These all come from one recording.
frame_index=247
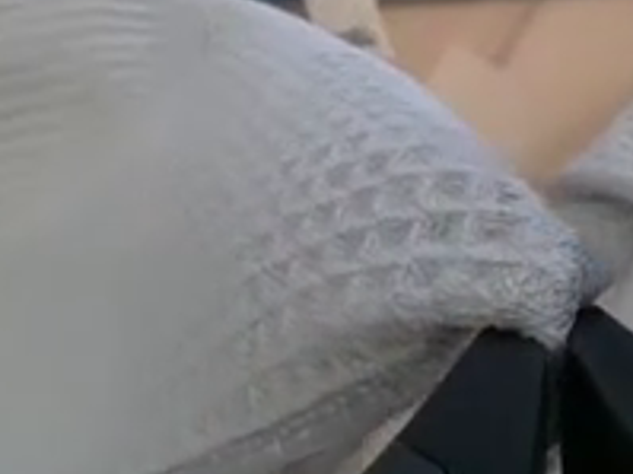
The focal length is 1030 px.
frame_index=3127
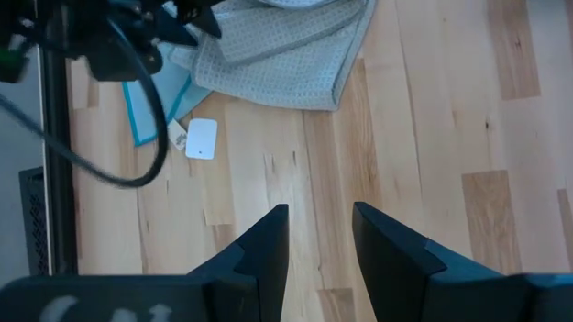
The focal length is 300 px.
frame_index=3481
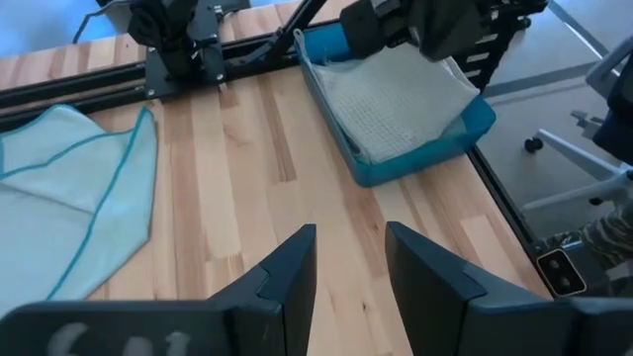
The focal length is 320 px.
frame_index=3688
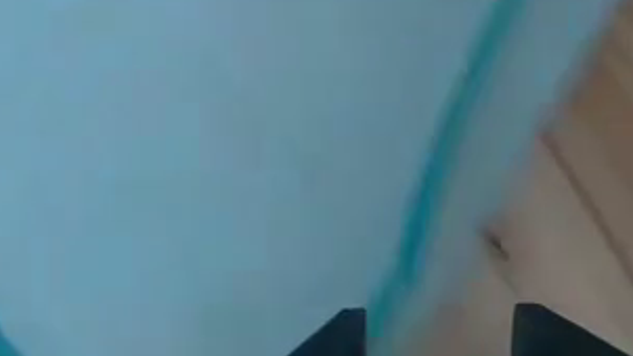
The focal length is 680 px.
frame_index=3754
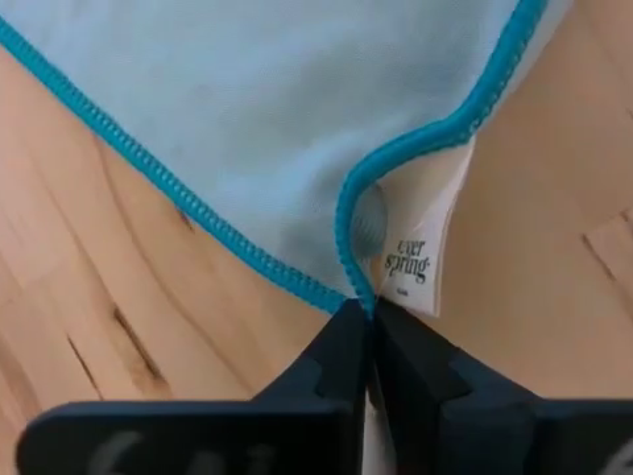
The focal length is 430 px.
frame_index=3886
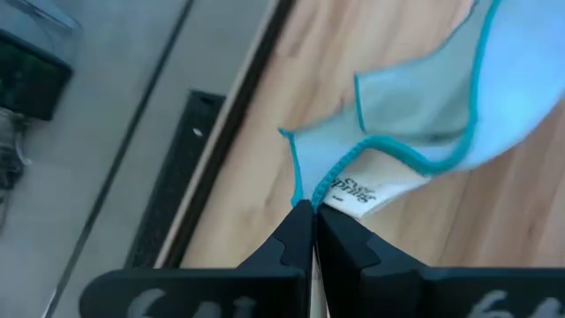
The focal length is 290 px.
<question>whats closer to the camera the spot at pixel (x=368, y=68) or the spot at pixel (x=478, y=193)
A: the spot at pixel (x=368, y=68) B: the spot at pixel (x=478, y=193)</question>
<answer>B</answer>
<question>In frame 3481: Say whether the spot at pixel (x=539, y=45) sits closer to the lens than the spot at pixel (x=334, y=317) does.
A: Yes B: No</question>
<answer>B</answer>
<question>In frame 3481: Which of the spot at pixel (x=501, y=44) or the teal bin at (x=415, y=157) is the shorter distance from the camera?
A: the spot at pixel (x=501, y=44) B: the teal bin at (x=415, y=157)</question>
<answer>B</answer>
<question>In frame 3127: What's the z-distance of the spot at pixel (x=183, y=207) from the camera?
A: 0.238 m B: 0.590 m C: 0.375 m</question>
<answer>C</answer>
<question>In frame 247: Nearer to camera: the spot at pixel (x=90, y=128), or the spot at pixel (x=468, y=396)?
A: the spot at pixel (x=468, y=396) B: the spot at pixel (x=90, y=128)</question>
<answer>A</answer>
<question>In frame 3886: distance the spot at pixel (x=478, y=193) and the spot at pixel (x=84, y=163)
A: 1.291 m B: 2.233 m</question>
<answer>B</answer>
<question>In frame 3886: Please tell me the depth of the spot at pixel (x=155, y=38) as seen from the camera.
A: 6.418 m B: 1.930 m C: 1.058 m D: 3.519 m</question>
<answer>B</answer>
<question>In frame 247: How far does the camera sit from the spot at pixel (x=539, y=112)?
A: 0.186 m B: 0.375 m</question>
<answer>B</answer>
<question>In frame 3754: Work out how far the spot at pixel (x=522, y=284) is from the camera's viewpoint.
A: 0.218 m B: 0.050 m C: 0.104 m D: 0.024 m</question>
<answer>C</answer>
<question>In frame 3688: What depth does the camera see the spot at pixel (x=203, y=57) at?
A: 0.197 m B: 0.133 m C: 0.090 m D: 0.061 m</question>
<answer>A</answer>
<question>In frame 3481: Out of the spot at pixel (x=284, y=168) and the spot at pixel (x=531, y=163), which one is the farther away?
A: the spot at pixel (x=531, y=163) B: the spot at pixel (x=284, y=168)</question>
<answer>A</answer>
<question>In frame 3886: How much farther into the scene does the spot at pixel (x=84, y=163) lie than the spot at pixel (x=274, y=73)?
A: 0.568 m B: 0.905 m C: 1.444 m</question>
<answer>C</answer>
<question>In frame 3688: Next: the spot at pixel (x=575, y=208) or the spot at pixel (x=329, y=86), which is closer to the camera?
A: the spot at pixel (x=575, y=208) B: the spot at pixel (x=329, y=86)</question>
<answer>A</answer>
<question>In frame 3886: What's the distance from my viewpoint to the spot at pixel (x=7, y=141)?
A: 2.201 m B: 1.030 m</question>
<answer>A</answer>
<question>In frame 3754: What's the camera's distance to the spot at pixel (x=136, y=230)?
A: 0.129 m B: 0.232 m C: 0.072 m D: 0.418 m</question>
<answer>A</answer>
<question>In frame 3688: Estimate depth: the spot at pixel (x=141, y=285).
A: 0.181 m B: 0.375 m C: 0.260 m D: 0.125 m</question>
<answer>A</answer>
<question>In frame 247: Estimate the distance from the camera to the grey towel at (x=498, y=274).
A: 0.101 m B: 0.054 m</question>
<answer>A</answer>
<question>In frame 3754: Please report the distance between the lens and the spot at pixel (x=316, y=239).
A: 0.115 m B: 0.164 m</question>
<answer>A</answer>
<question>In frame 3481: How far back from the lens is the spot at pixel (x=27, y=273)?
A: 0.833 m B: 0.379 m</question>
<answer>B</answer>
